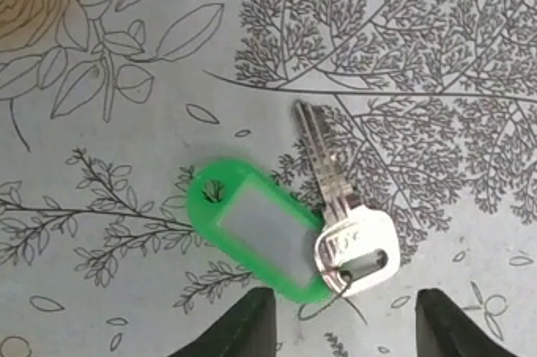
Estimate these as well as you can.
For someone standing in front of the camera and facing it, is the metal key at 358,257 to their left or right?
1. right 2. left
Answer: 2. left
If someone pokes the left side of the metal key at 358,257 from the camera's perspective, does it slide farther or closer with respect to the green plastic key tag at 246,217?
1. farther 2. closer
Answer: 1. farther
